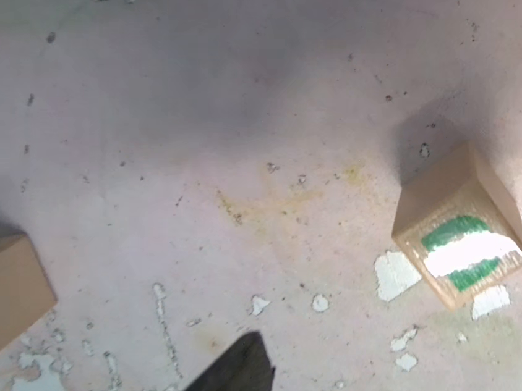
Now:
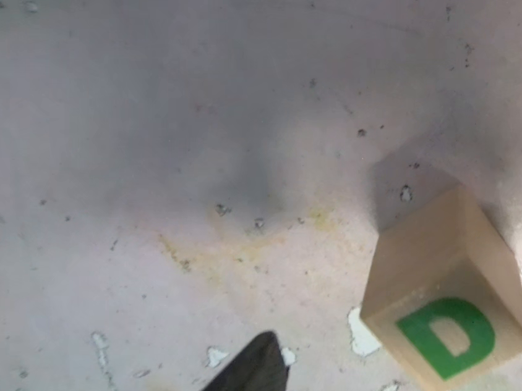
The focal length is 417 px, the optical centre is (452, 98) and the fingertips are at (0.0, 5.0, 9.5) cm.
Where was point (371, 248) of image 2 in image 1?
[395, 200]
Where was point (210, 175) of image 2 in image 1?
[263, 137]
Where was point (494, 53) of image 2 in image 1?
[495, 30]
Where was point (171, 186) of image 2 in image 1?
[229, 148]
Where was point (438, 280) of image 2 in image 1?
[455, 203]
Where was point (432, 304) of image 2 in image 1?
[452, 220]
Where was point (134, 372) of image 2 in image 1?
[187, 321]
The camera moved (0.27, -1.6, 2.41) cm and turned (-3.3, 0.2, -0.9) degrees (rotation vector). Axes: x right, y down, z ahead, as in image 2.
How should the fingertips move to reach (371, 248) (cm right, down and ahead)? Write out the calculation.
Same point in image 1: (395, 200)
Lens distortion: small
With the camera's turn undone = (395, 200) rotated by (3.3, -0.2, 0.9) degrees = (393, 174)
Parallax in y = 174 − 248 = -74 px
Pixels from centre = 174 − 98 = 76 px
Depth = (focal length × move down − pixels from centre × move ahead) / parallax = (417 × (-1.6) − 76 × 2.41) / (-74) = (-667.2 − 183.16) / (-74) = -850.36 / (-74) = 11.5 cm
Right of the camera ≈ -2.2 cm
Down from the camera ≈ 3.8 cm
From the fingertips = (right, down, depth) − fingertips = (-2.2, 3.8, 11.5) − (0.0, 5.0, 9.5) = (-2.2, -1.2, 2.0) cm
Between the fingers? no
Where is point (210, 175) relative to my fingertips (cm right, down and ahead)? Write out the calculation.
Same point in image 1: (263, 137)
Lens distortion: small
With the camera's turn undone = (263, 137) rotated by (3.3, -0.2, 0.9) degrees = (262, 110)
Parallax in y = 110 − 175 = -65 px
Pixels from centre = 110 − 98 = 12 px
Depth = (focal length × move down − pixels from centre × move ahead) / parallax = (417 × (-1.6) − 12 × 2.41) / (-65) = (-667.2 − 28.92) / (-65) = -696.12 / (-65) = 10.7 cm
Right of the camera ≈ -6.2 cm
Down from the camera ≈ 1.8 cm
From the fingertips = (right, down, depth) − fingertips = (-6.2, 1.8, 10.7) − (0.0, 5.0, 9.5) = (-6.2, -3.2, 1.2) cm
Between the fingers? no
